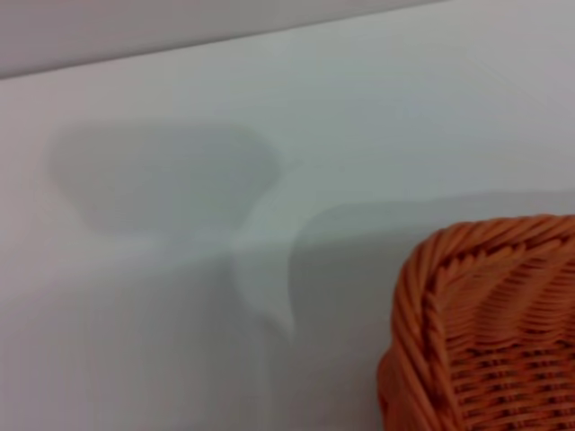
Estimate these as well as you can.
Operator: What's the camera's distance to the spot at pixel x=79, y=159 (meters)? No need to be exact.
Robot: About 0.26 meters.
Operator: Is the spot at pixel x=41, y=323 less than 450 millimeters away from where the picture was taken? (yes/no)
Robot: Yes.
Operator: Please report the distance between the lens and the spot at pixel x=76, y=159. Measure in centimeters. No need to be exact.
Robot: About 26 centimeters.
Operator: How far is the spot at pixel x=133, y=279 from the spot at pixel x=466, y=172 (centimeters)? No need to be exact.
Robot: About 18 centimeters.
